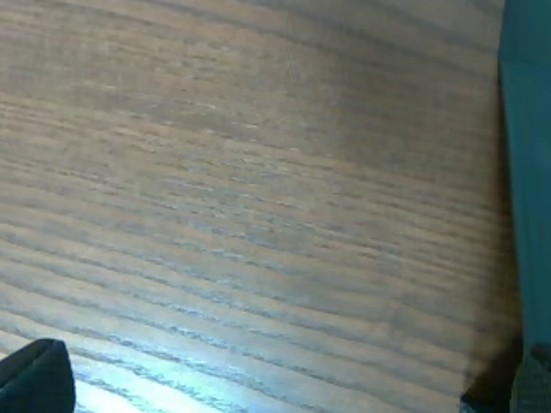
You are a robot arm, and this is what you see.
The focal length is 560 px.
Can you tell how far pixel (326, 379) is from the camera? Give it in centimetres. 26.3 centimetres.
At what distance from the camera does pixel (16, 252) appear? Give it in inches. 10.8 inches.
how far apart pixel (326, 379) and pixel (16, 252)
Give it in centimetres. 16.0 centimetres.
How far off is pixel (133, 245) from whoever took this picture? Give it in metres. 0.271 metres.
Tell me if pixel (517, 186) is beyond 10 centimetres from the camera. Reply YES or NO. YES.
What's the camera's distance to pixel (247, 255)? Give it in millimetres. 269 millimetres.
